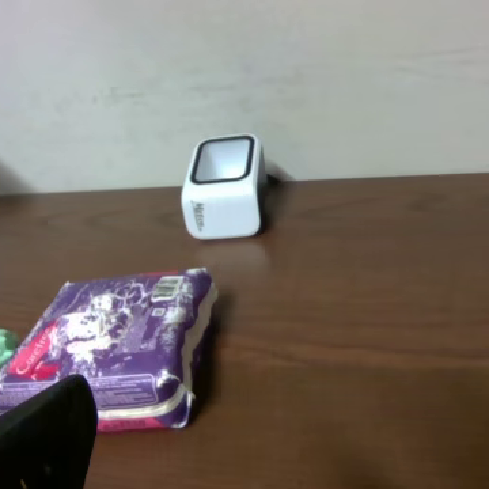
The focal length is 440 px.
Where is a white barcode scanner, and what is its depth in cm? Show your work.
Location: (224, 181)
Edge pixels: (184, 186), (262, 186)
Size in pixels = 262 - 184 = 78 px
Real size ≈ 9.0 cm
Depth = focal length * real size / size in pixels = 440 * 9.0 / 78 = 50.8 cm
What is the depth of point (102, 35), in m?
0.580
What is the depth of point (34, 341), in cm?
30.7
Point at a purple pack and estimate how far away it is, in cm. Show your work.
Location: (120, 330)
Edge pixels: (14, 356), (200, 347)
Size in pixels = sqrt((200 - 14)^2 + (356 - 347)^2) = 186 px
Real size ≈ 12.4 cm
Depth = focal length * real size / size in pixels = 440 * 12.4 / 186 = 29.3 cm
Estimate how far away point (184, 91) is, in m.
0.599
